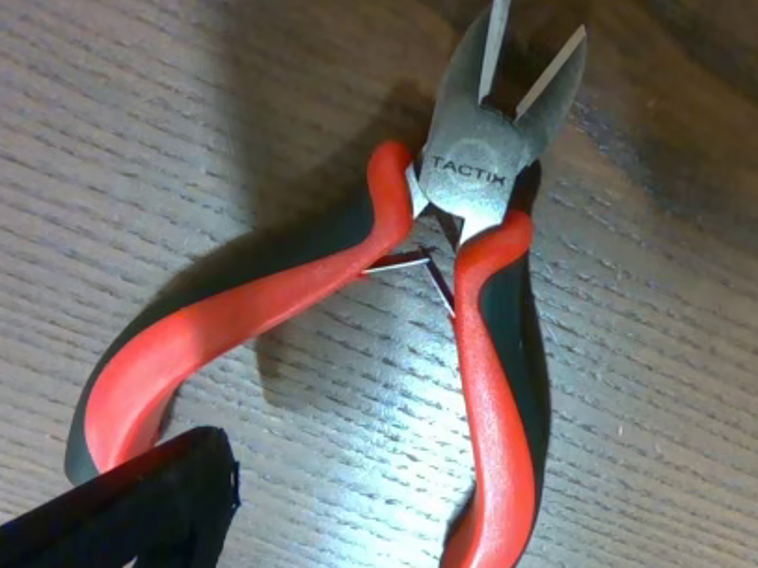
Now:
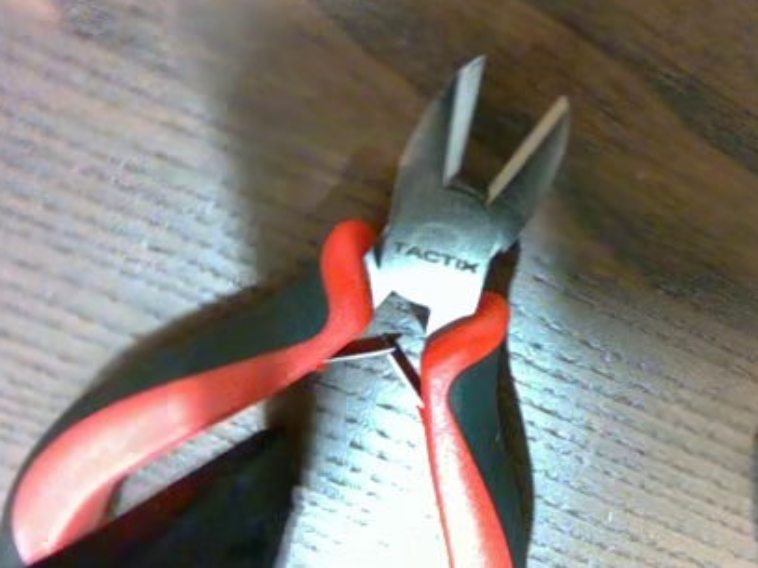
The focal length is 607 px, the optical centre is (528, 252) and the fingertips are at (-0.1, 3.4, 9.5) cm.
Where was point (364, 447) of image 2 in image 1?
[395, 364]
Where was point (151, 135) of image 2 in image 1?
[213, 67]
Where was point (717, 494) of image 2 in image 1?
[719, 409]
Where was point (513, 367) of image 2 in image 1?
[533, 285]
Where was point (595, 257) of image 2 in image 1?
[608, 180]
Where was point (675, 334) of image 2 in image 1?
[679, 253]
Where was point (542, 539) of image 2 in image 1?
[558, 453]
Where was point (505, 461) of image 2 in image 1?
[526, 370]
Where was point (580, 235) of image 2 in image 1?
[595, 159]
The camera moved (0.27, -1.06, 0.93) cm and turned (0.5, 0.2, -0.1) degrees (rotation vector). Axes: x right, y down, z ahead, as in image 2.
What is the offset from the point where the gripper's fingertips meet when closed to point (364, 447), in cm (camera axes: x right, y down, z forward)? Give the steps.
In image 1: (395, 364)
Lens distortion: small
Corrected for the turn = (395, 364) rotated by (-0.5, -0.2, 0.1) degrees = (392, 369)
Shift in y = 369 − 447 = -78 px
Pixels from centre = 369 − 252 = 117 px
Depth = (focal length × move down − pixels from centre × move ahead) ÷ shift = (607 × (-1.06) − 117 × 0.93) ÷ (-78) = (-643.42 − 108.81) ÷ (-78) = -752.23 ÷ (-78) = 9.6 cm
Right of the camera = (x − centre x) × depth ÷ focal length = (364 − 528) × 9.6 ÷ 607 = -2.6 cm
Down from the camera = (y − centre y) × depth ÷ focal length = (447 − 252) × 9.6 ÷ 607 = 3.1 cm
From the fingertips = (right, down, depth) − fingertips = (-2.6, 3.1, 9.6) − (-0.1, 3.4, 9.5) = (-2.5, -0.3, 0.1) cm
Would closing now pinch that exact spot? maybe
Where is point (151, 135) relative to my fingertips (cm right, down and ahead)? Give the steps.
In image 1: (213, 67)
Lens distortion: small
Corrected for the turn = (213, 67) rotated by (-0.5, -0.2, 0.1) degrees = (211, 72)
Shift in y = 72 − 135 = -63 px
Pixels from centre = 72 − 252 = -180 px
Depth = (focal length × move down − pixels from centre × move ahead) ÷ shift = (607 × (-1.06) − (-180) × 0.93) ÷ (-63) = (-643.42 − (-167.4)) ÷ (-63) = -476.02 ÷ (-63) = 7.6 cm
Right of the camera = (x − centre x) × depth ÷ focal length = (151 − 528) × 7.6 ÷ 607 = -4.7 cm
Down from the camera = (y − centre y) × depth ÷ focal length = (135 − 252) × 7.6 ÷ 607 = -1.5 cm
From the fingertips = (right, down, depth) − fingertips = (-4.7, -1.5, 7.6) − (-0.1, 3.4, 9.5) = (-4.6, -4.9, -1.9) cm
Would closing now pinch that exact spot? no
